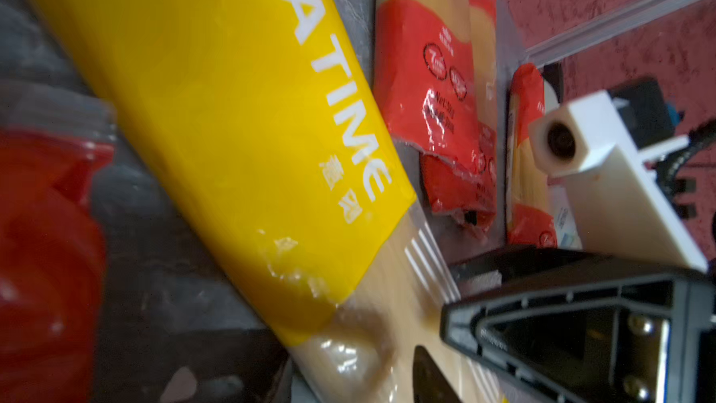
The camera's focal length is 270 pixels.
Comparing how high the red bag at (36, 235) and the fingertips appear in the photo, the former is higher.
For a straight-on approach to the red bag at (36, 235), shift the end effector 5.0 cm left and 6.5 cm up.
